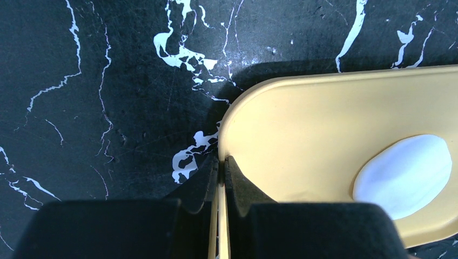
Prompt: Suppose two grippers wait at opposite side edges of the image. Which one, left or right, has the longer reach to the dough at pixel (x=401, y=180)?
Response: left

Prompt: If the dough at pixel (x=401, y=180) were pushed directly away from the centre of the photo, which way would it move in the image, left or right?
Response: right

